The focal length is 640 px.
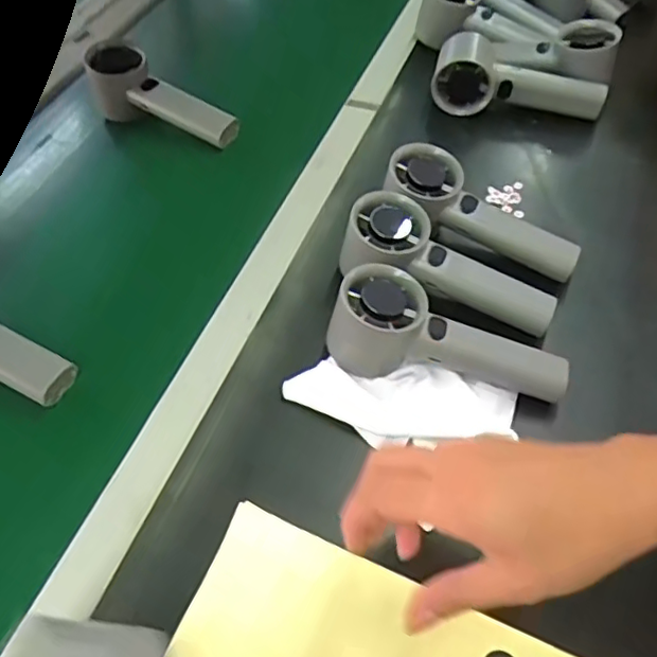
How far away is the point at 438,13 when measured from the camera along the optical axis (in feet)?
2.13

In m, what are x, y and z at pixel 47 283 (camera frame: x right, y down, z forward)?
(-0.311, -0.050, 0.707)

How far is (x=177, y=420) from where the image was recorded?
420 mm

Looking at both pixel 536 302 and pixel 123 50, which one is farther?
pixel 123 50

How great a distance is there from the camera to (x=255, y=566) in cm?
36.0

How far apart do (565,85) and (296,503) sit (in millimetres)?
454

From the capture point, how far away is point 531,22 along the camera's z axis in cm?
65.8

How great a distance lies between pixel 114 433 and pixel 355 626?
1.723 feet

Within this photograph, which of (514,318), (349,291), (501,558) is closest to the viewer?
(501,558)

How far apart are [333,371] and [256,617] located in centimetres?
15.6

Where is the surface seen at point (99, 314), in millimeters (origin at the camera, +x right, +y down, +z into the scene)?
(-269, -17, 750)

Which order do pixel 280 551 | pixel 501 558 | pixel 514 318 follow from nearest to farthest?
pixel 501 558, pixel 280 551, pixel 514 318

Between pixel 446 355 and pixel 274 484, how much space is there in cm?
13.7

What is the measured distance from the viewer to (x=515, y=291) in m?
0.46

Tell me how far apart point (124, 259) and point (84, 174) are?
0.369 feet

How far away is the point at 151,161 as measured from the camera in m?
0.67

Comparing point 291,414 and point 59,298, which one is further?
point 59,298

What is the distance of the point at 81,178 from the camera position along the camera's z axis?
65.8 centimetres

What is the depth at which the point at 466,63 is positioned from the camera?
0.57 metres

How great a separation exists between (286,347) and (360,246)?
90 millimetres

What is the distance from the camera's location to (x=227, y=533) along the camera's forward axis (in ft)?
1.21

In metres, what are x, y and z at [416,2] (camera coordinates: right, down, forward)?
(0.090, -0.331, 0.651)
